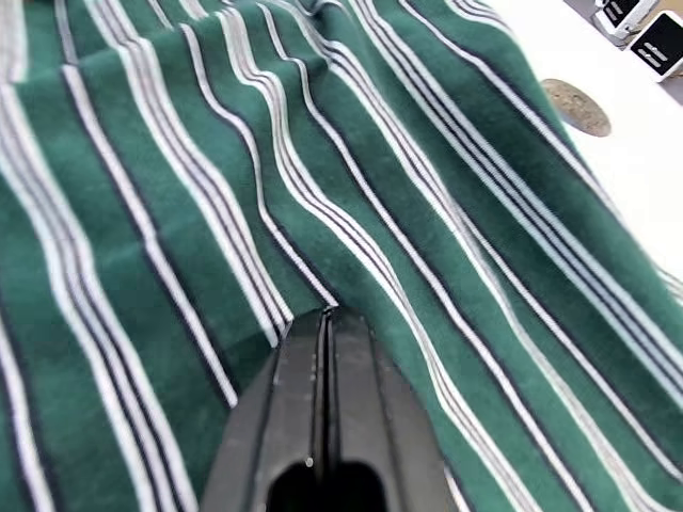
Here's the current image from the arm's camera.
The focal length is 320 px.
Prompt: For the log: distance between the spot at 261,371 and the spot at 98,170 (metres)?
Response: about 0.075 metres

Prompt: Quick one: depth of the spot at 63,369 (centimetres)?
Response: about 7.8 centimetres

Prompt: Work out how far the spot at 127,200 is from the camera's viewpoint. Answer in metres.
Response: about 0.091 metres

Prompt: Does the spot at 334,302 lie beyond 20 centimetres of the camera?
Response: no

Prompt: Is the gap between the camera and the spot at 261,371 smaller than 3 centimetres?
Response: no

